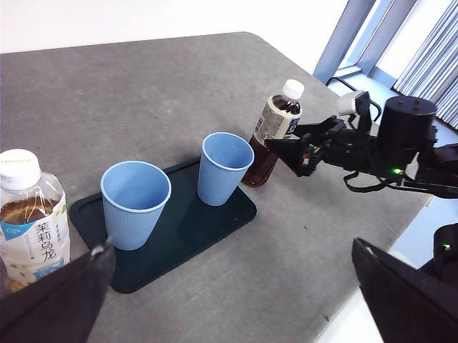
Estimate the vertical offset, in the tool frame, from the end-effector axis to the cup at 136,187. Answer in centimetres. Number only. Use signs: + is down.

10.6

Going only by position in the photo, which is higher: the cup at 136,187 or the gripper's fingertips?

the cup at 136,187

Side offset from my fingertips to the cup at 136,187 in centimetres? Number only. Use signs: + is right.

-13.6

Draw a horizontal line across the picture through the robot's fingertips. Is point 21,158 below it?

no

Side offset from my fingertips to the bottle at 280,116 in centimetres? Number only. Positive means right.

7.3

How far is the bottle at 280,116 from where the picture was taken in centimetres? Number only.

51.8

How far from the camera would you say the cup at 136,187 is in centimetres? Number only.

44.7

